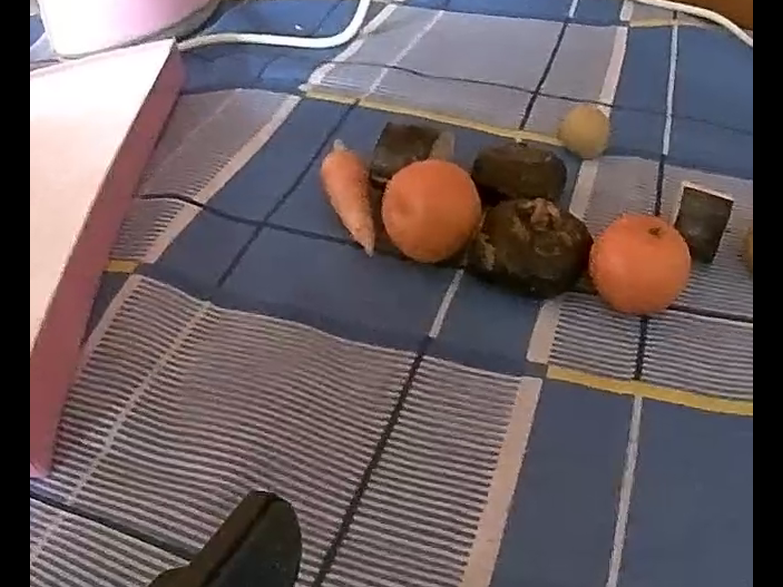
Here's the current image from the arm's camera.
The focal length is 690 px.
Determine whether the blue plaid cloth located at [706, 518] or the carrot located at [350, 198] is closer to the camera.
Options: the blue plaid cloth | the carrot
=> the blue plaid cloth
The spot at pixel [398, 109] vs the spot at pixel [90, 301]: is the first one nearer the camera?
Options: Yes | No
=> No
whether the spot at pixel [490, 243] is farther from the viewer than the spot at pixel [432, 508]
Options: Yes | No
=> Yes
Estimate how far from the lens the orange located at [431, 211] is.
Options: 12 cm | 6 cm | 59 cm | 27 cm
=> 27 cm
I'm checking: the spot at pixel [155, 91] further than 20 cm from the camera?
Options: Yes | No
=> Yes
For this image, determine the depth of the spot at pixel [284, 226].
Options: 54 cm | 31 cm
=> 31 cm
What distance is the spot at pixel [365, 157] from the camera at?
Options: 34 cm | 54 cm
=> 34 cm
